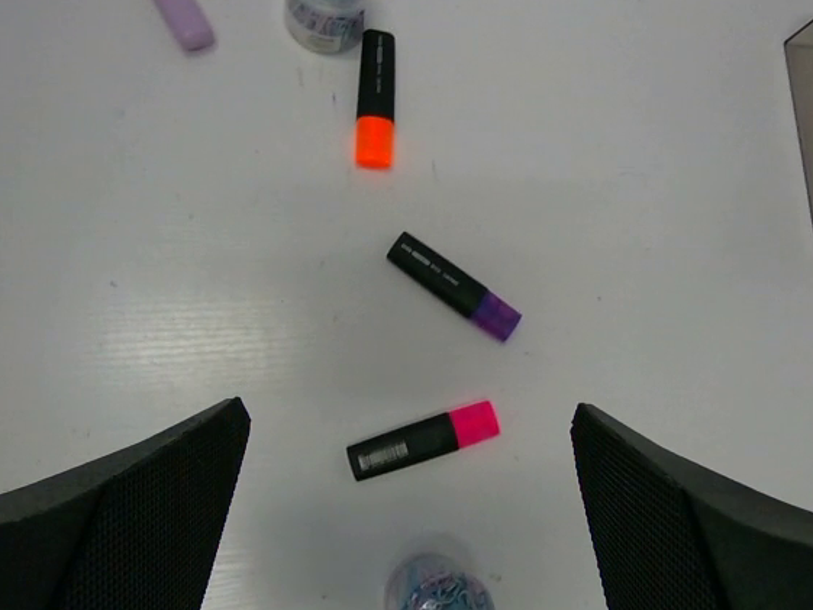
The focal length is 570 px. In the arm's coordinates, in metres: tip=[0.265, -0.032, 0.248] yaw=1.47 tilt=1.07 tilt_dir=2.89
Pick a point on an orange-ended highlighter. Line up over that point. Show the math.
Orange-ended highlighter: pixel (378, 54)
Spot straight below the gripper: (331, 429)
Offset right in the image ≈ 0.021 m
Offset up in the image ≈ 0.268 m
Image right, in the arm's axes = (cos(yaw), sin(yaw)) = (cos(1.47), sin(1.47)) = (0.101, 0.995)
Image up, in the arm's axes = (-sin(yaw), cos(yaw)) = (-0.995, 0.101)
Move = offset right × image right + offset up × image up = 0.021 × (0.101, 0.995) + 0.268 × (-0.995, 0.101) = (-0.265, 0.048) m
Target = tip + move = (0.265, -0.032) + (-0.265, 0.048) = (0.000, 0.016) m
Distance to move = √((-0.265)² + 0.048²) = 0.269 m
Lined up before the move (within 0.02 m)? 0.269 ≥ 0.02, so no
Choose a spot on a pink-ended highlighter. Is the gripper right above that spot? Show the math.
Pink-ended highlighter: pixel (458, 428)
Spot straight below the gripper: (331, 429)
Offset right in the image ≈ 0.085 m
Offset up in the image ≈ 0.003 m
Image right, in the arm's axes = (cos(yaw), sin(yaw)) = (cos(1.47), sin(1.47)) = (0.101, 0.995)
Image up, in the arm's axes = (-sin(yaw), cos(yaw)) = (-0.995, 0.101)
Move = offset right × image right + offset up × image up = 0.085 × (0.101, 0.995) + 0.003 × (-0.995, 0.101) = (0.006, 0.085) m
Target = tip + move = (0.265, -0.032) + (0.006, 0.085) = (0.271, 0.053) m
Distance to move = √(0.006² + 0.085²) = 0.085 m
Lined up (within 0.02 m)? 0.085 ≥ 0.02, so no
